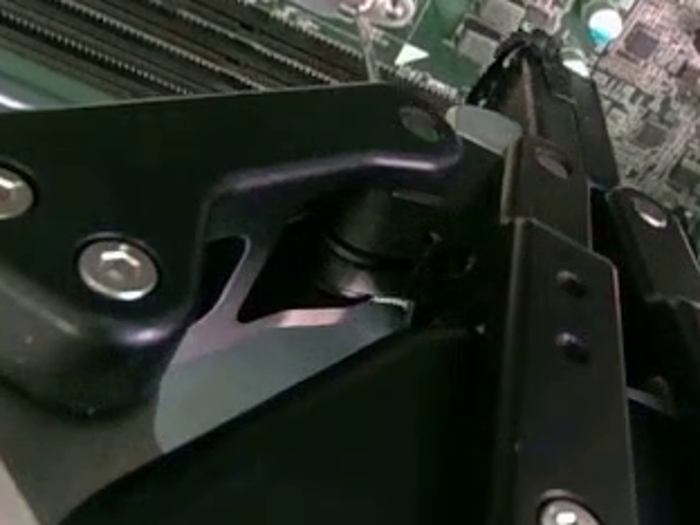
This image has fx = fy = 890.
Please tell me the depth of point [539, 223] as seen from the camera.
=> Its depth is about 3.9in.
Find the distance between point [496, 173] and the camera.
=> It's 4.6in away.
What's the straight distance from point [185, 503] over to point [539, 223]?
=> The distance is about 2.0in.
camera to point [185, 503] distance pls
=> Around 2.6in.
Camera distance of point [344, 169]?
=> That's 4.0in.
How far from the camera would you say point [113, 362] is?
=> The camera is 2.9in from point [113, 362].
